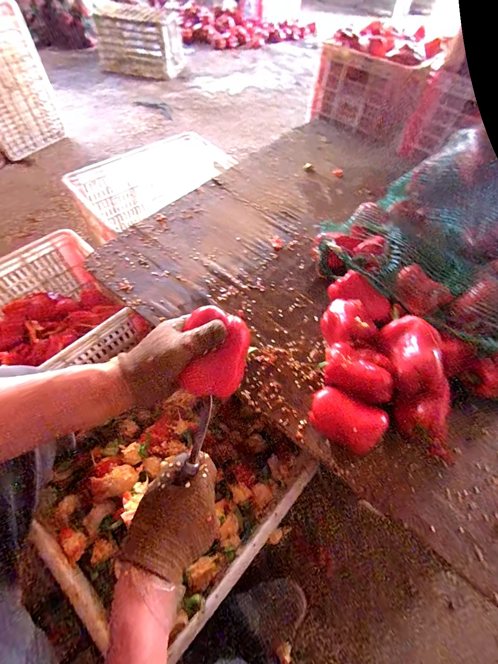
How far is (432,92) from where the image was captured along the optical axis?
34.54 inches

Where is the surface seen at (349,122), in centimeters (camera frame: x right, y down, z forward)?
(35.8, -74.3, 103.5)

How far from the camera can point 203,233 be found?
0.725 m

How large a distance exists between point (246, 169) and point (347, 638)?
47.13 inches

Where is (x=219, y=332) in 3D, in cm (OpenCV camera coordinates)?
(-3.3, 0.0, 33.3)

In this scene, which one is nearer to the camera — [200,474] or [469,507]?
[200,474]

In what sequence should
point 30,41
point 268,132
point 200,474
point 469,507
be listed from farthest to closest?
point 268,132 > point 30,41 > point 469,507 > point 200,474

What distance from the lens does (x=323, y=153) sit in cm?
94.5

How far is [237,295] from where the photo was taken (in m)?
0.631

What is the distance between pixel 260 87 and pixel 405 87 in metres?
1.612

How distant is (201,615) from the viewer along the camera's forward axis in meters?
0.419

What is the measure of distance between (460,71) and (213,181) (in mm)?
754

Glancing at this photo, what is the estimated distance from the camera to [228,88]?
6.714 ft

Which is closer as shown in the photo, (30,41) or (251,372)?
(251,372)

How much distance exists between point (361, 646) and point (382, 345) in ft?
2.175

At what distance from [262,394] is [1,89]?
5.556ft

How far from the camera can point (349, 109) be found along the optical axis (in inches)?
40.03

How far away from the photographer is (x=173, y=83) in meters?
1.980

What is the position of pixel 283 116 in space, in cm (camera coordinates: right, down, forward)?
(22.2, -139.5, 189.1)

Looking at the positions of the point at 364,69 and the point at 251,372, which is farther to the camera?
the point at 364,69

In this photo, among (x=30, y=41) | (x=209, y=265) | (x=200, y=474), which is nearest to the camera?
(x=200, y=474)

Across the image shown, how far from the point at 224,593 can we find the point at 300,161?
1.055 meters

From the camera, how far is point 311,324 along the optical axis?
1.985 ft
